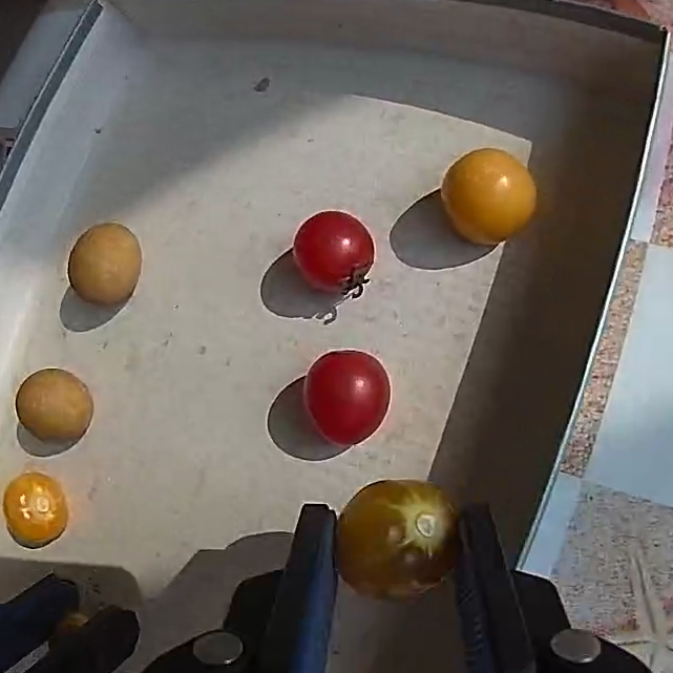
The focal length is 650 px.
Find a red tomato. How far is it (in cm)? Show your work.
Position in the image: (345, 392)
Endpoints: (346, 350), (346, 445)
Size in the image = 445 - 350 = 95 px
Physical size ≈ 2.4 cm
Depth = focal length × physical size / size in the image = 650 × 2.4 / 95 = 16.4 cm
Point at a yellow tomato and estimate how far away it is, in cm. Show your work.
Position in the image: (486, 188)
Endpoints: (468, 154), (509, 236)
Size in the image = √((509 - 468)² + (236 - 154)²) = 92 px
Physical size ≈ 2.4 cm
Depth = focal length × physical size / size in the image = 650 × 2.4 / 92 = 17.0 cm
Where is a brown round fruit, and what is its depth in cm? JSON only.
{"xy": [106, 259], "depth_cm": 19.0}
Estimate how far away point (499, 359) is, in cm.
17.0
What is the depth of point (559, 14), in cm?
15.1
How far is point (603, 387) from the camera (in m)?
0.16
